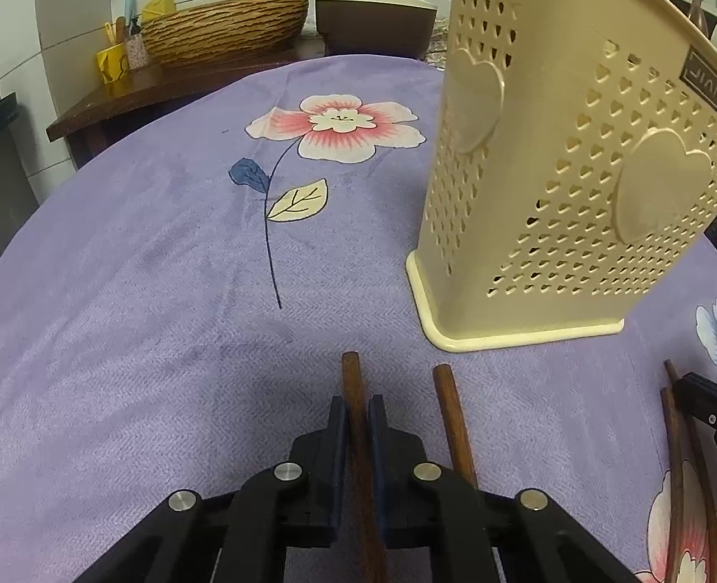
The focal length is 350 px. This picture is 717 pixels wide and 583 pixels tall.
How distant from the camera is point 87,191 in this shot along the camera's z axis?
21.8 centimetres

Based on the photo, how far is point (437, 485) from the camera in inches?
2.69

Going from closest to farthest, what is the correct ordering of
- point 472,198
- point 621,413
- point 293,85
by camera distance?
point 472,198 < point 621,413 < point 293,85

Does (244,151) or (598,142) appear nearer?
(598,142)

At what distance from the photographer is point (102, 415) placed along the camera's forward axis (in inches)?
4.33

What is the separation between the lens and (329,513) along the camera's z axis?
0.210ft

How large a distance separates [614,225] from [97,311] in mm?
234

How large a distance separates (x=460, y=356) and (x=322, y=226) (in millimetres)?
103

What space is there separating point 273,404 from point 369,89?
36.9 centimetres

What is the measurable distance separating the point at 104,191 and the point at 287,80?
247mm

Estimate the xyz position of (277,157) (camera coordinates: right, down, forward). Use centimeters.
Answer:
(-6.1, -10.2, 24.0)

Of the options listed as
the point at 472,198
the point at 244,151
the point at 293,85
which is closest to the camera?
the point at 472,198

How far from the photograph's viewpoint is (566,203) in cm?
8.5

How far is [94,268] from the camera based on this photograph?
0.162 m

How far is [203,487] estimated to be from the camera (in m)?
0.100

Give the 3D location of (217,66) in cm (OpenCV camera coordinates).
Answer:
(-26.4, -43.2, 50.9)

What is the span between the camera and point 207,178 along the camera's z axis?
0.220 metres

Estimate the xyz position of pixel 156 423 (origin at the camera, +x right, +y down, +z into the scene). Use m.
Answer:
(-0.081, 0.051, 0.112)

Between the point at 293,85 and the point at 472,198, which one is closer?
the point at 472,198

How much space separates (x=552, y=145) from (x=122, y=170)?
31.1cm

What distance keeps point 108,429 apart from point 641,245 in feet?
0.767

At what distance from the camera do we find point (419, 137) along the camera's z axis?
0.913 ft

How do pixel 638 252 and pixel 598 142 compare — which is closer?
pixel 598 142
